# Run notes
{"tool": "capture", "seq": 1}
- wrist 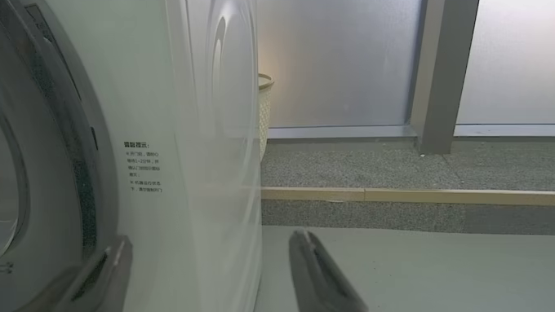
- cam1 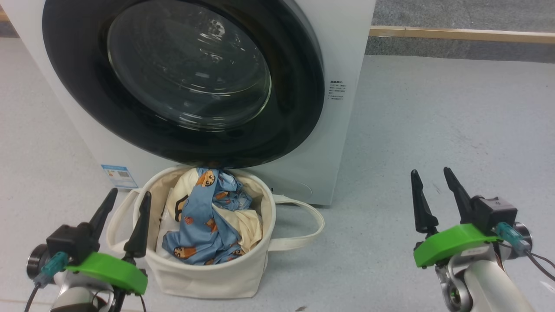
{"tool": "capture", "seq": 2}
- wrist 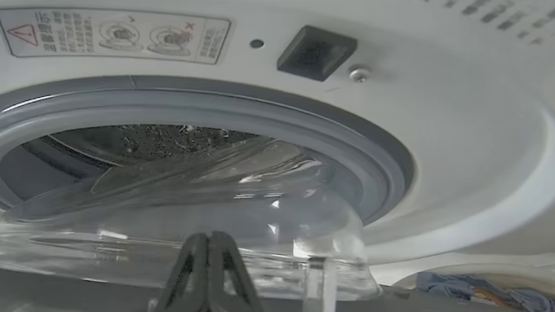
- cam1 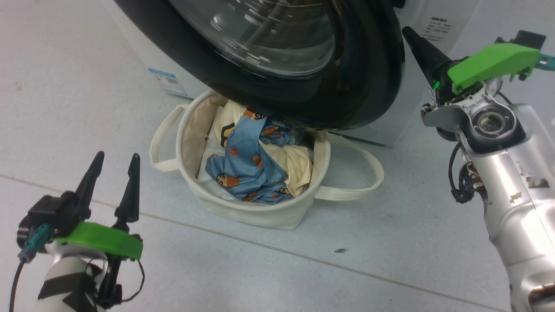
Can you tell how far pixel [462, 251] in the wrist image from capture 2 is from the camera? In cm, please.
34.4

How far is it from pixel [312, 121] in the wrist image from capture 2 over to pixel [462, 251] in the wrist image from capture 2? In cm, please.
22.2

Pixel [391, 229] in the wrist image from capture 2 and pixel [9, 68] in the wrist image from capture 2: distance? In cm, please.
29.2

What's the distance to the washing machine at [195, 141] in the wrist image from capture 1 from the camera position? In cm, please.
37.3

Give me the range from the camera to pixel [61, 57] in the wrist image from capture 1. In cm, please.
29.1

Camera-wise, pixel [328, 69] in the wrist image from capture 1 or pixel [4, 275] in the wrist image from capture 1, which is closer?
pixel [4, 275] in the wrist image from capture 1

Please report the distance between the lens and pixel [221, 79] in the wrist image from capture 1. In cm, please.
45.8

